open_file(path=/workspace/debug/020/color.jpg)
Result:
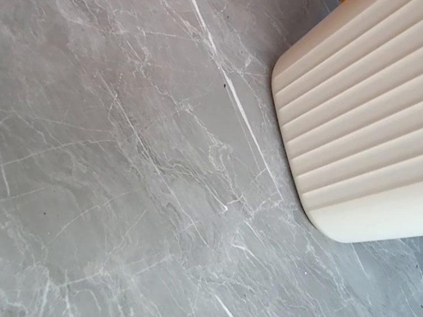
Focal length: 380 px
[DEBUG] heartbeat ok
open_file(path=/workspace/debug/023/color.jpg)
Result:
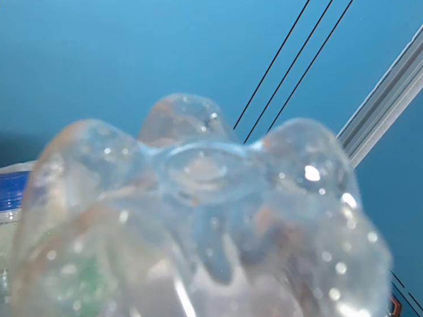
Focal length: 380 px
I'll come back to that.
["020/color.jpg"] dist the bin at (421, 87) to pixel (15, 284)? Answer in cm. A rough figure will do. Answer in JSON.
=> {"estimate_cm": 29}
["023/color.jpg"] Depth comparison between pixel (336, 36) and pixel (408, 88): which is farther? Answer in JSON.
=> {"estimate": "pixel (408, 88)"}
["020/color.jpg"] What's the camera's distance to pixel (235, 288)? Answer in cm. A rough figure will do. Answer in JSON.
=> {"estimate_cm": 31}
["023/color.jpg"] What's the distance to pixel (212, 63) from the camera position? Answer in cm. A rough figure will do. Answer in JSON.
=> {"estimate_cm": 44}
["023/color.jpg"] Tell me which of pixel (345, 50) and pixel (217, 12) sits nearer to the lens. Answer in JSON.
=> {"estimate": "pixel (217, 12)"}
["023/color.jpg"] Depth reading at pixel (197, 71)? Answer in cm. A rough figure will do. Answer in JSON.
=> {"estimate_cm": 44}
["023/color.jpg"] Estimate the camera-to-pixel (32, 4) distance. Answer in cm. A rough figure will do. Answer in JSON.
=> {"estimate_cm": 30}
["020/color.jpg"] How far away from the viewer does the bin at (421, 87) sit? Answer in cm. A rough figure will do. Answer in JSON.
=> {"estimate_cm": 27}
